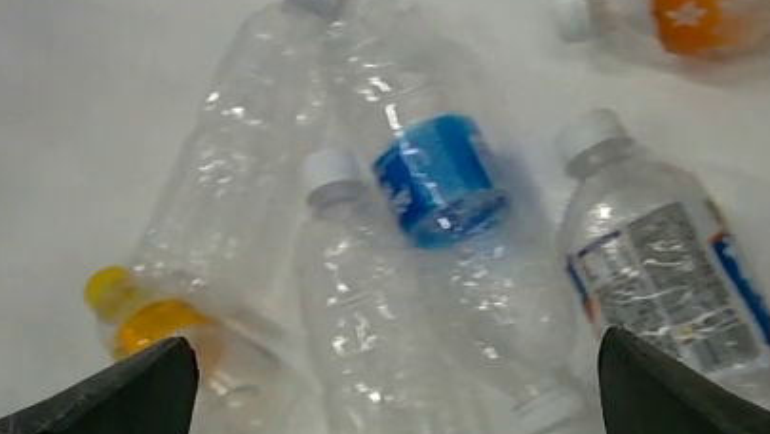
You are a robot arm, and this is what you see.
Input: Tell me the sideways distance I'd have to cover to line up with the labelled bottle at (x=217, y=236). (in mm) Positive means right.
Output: -119
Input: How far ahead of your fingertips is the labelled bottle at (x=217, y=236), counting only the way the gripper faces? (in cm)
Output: 22.3
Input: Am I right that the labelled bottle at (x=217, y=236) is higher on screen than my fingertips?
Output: yes
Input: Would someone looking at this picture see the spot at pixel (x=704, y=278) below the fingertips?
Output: no
